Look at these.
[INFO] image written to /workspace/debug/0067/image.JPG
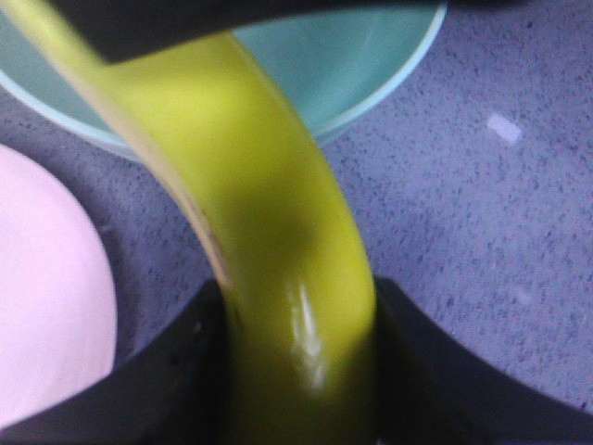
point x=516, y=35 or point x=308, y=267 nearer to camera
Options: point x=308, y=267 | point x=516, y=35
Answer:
point x=308, y=267
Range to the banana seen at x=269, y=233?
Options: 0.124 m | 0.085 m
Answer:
0.085 m
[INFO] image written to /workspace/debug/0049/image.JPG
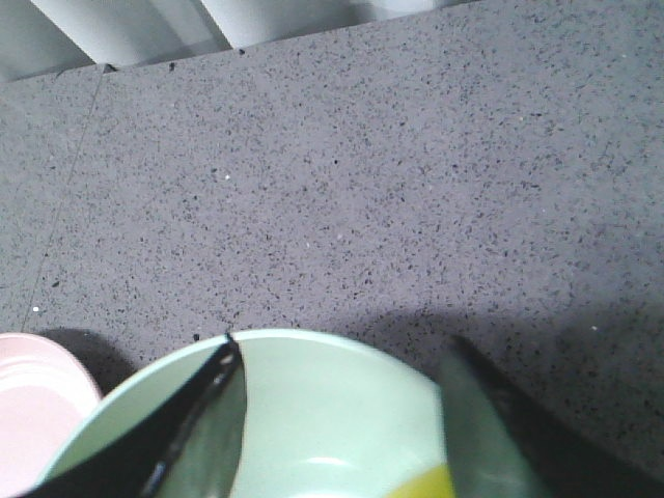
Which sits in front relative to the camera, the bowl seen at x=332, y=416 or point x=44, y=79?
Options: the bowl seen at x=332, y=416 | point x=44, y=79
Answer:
the bowl seen at x=332, y=416
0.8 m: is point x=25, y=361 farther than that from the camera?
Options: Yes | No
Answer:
No
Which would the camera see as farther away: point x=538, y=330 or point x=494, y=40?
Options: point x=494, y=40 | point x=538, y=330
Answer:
point x=494, y=40
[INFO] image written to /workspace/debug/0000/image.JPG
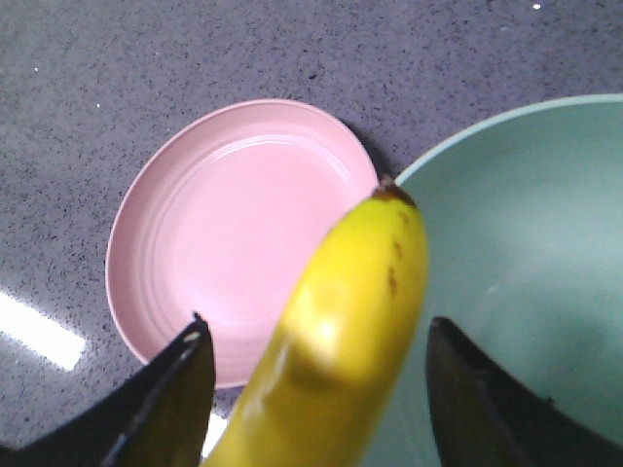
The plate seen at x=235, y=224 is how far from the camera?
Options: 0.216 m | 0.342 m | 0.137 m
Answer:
0.342 m
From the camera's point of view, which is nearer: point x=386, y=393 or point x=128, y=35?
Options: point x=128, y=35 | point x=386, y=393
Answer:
point x=386, y=393
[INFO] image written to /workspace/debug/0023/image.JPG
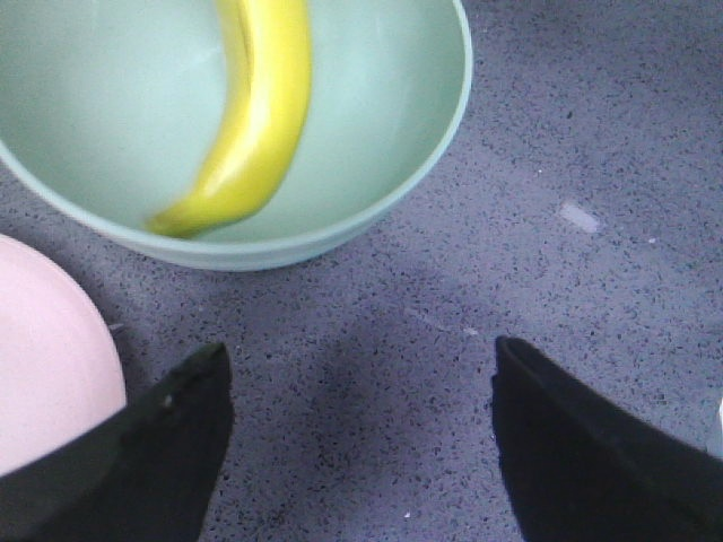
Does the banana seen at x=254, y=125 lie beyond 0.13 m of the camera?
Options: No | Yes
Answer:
Yes
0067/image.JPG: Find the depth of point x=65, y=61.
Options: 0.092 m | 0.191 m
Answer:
0.092 m
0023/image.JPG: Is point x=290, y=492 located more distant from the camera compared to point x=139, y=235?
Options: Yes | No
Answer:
Yes
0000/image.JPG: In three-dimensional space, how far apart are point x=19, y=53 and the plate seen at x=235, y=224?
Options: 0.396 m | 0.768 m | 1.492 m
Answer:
0.396 m
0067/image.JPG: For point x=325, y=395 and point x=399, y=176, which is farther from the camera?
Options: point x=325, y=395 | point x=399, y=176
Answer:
point x=399, y=176
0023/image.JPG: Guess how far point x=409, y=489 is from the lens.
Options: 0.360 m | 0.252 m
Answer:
0.252 m
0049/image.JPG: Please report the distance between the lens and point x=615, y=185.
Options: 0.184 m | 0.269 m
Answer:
0.269 m
